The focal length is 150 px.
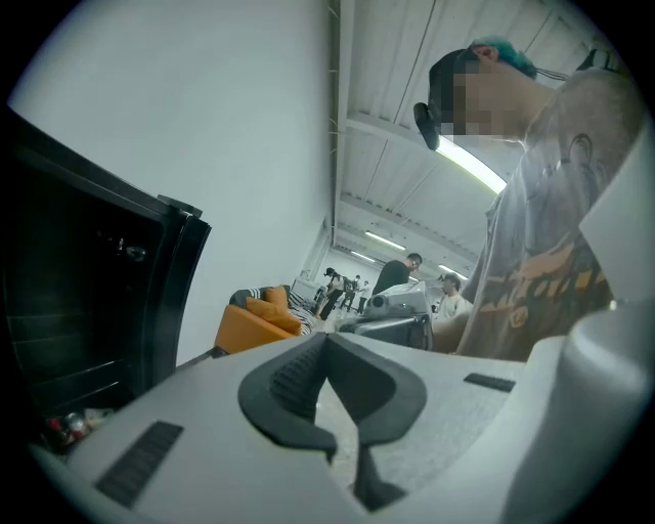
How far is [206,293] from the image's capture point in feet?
2.671

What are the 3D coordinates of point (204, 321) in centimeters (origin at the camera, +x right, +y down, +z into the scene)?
(-83.3, 42.4, 84.8)

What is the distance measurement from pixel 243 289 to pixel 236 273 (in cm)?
19.7

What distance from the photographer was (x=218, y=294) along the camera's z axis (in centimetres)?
93.1

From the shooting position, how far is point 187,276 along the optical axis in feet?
0.679

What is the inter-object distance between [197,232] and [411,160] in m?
2.227

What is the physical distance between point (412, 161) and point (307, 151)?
130.2 centimetres

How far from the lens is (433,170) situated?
1.561m

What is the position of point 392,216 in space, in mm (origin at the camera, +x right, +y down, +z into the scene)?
(1282, -847, 2833)

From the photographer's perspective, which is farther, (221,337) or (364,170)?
(364,170)

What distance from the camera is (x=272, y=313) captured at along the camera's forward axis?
1105 millimetres

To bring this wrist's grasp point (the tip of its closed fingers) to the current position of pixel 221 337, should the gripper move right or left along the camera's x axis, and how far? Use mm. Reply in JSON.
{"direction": "left", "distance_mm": 842}

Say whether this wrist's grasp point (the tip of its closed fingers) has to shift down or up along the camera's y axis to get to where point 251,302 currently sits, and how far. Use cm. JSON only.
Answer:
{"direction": "down", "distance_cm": 28.9}

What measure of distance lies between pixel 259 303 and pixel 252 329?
0.705 ft

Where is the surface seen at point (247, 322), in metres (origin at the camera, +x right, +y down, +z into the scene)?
(-0.579, 0.461, 1.008)

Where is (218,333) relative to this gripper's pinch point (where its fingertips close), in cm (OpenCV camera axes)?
(-87.2, 53.4, 90.9)

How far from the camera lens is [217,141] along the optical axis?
51.5cm

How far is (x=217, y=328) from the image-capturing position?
1.013 meters

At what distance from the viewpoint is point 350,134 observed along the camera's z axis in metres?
1.560

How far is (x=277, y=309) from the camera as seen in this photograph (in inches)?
44.78

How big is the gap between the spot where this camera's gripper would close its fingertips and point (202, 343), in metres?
1.309

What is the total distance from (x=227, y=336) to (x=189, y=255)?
3.753 ft

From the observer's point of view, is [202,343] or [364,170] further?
[364,170]

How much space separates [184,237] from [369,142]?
211.8cm
